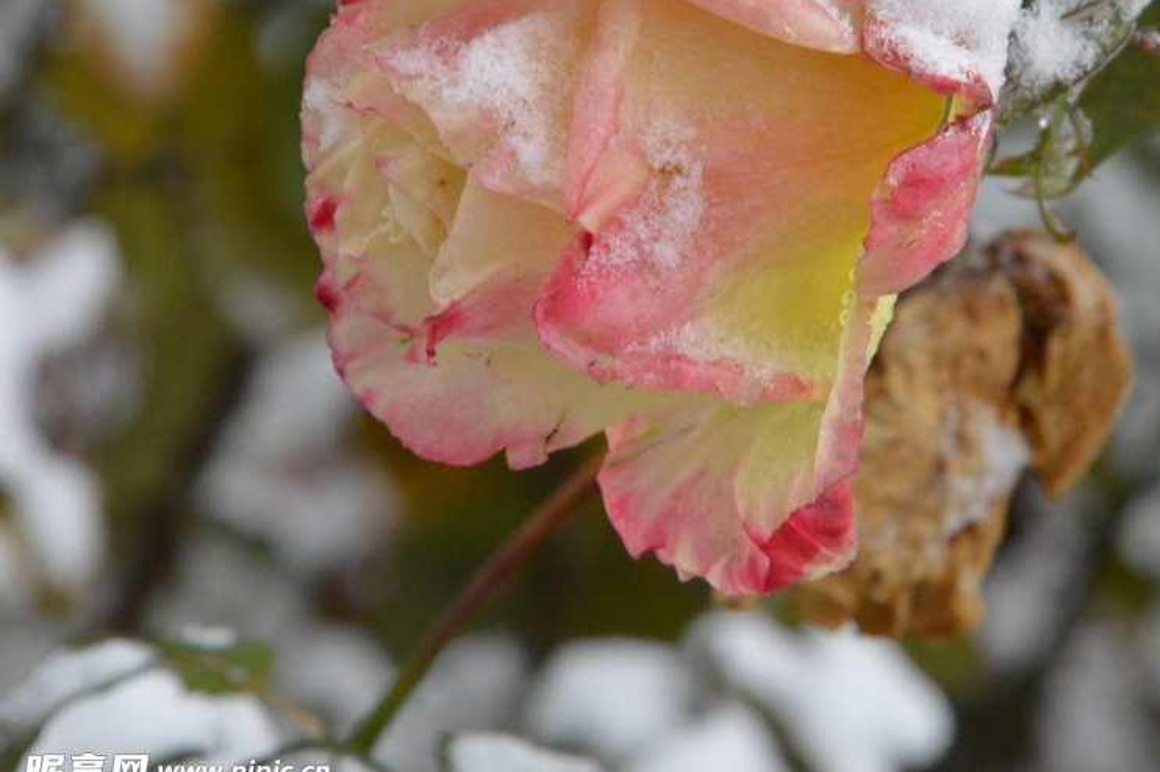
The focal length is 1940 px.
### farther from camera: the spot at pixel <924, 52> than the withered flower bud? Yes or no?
No

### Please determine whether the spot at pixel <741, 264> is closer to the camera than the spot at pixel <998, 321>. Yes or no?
Yes

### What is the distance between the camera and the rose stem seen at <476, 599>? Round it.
~0.24m

